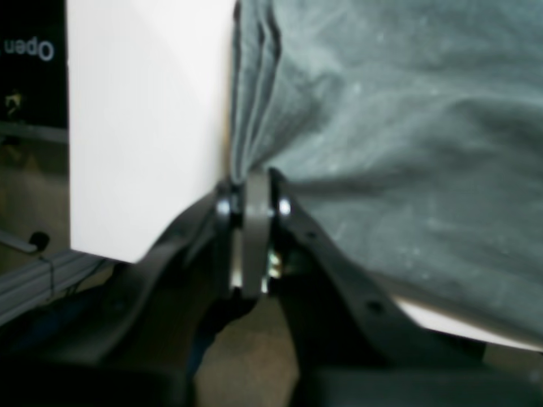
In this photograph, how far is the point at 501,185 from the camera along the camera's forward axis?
0.489 feet

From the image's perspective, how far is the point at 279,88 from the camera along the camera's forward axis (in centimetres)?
13.8

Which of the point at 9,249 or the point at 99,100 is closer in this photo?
the point at 99,100

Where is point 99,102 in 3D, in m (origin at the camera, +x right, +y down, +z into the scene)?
(-0.111, -0.065, 0.189)

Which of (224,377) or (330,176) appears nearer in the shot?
(330,176)

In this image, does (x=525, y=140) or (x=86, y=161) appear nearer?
(x=525, y=140)

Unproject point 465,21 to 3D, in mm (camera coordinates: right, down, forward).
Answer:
(83, -79, 140)

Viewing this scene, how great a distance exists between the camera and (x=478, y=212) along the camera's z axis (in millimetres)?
152

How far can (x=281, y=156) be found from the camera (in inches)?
5.70

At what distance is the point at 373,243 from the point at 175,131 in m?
0.13

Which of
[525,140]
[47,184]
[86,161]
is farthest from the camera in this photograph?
[47,184]

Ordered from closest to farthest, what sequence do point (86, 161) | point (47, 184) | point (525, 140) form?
point (525, 140) → point (86, 161) → point (47, 184)

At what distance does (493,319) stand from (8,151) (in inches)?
50.80

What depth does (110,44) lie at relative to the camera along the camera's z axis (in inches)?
7.17

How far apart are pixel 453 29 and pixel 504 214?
86mm

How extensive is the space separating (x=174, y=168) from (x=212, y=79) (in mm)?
58

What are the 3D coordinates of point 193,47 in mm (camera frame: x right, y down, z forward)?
(-46, -90, 176)

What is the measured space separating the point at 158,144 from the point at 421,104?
14.5 cm

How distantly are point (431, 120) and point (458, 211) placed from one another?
1.76 inches

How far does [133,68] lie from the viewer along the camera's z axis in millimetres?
182

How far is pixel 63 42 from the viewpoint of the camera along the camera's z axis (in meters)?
0.57

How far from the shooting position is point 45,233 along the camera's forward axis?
0.98m

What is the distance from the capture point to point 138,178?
193 millimetres
